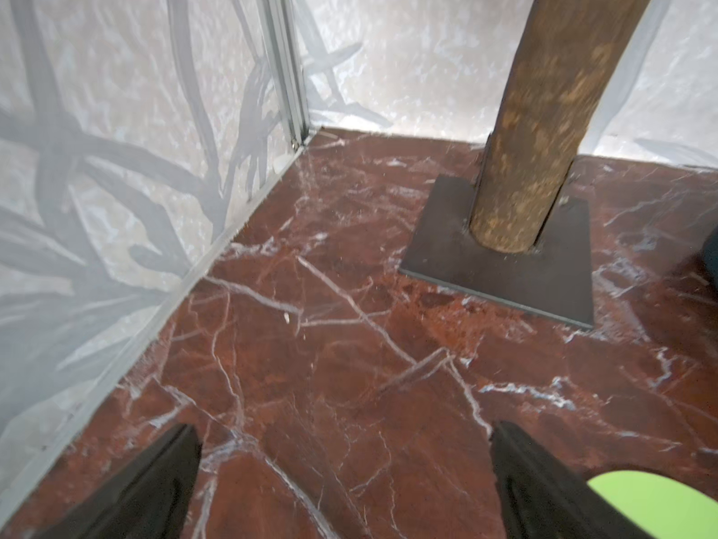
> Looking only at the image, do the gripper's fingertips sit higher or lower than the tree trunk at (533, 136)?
lower
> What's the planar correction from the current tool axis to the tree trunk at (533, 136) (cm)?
right by 12.2, then up by 6.9
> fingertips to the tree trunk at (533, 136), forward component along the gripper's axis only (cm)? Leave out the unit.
14.4
